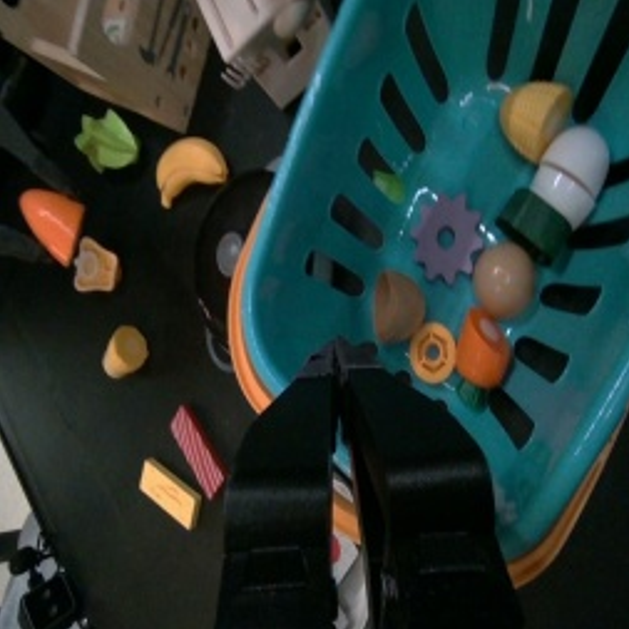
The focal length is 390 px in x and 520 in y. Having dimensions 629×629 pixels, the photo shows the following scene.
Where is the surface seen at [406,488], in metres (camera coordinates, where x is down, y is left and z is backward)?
(0.024, -0.017, -0.071)

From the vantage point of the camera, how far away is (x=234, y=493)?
0.072 meters

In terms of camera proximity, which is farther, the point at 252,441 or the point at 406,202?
the point at 406,202

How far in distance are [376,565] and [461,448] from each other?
4.0cm

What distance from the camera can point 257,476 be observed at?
0.073m

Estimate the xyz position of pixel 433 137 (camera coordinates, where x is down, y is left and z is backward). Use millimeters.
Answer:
(-106, -96, -311)

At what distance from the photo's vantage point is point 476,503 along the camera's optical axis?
71 mm

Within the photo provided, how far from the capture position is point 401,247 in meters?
0.318

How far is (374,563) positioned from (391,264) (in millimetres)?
235

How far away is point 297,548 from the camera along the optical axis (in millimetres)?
71

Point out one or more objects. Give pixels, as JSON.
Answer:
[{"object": "teal plastic basket", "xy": [374, 190]}]

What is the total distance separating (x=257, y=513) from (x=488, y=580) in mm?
41

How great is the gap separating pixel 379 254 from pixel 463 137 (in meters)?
0.094

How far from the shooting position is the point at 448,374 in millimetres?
278

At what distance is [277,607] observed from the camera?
0.065 metres

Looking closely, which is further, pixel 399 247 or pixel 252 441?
pixel 399 247

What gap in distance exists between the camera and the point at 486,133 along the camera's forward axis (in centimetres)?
29.5
